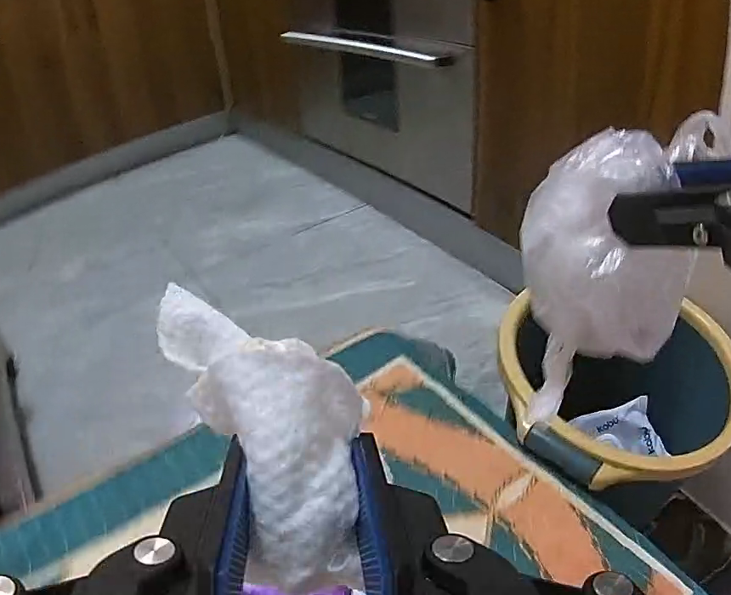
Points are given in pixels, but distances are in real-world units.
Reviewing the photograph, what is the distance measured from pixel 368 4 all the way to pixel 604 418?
822mm

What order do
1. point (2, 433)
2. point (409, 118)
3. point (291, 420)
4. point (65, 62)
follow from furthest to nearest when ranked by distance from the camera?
1. point (65, 62)
2. point (409, 118)
3. point (2, 433)
4. point (291, 420)

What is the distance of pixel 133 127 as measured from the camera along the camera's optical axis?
147.3 centimetres

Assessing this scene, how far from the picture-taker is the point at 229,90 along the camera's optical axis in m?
1.59

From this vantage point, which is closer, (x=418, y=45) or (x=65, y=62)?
(x=418, y=45)

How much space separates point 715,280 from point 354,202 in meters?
0.89

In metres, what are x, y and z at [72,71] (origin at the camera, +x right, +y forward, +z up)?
(-0.834, 1.264, 0.682)

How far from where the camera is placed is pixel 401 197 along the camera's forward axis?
110.6 centimetres

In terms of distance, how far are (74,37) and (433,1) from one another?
1077mm

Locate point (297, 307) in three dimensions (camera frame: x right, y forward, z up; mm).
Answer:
(-121, 938, -18)

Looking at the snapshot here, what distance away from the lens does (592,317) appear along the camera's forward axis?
7.02 inches

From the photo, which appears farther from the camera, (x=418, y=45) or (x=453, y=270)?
(x=453, y=270)

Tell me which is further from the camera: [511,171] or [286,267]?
[286,267]

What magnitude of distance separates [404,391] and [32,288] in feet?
3.27

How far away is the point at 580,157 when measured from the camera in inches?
6.77

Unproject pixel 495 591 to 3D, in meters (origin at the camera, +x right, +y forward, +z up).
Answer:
(0.020, 0.067, -0.043)

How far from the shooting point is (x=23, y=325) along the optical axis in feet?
3.06

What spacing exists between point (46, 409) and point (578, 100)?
0.96 m

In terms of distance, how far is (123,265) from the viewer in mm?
1088

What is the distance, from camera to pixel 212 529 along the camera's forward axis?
0.268 feet

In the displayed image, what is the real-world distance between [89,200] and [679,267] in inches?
61.65

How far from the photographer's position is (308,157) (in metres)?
1.37

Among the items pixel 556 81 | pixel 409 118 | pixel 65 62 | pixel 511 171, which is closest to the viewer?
pixel 556 81
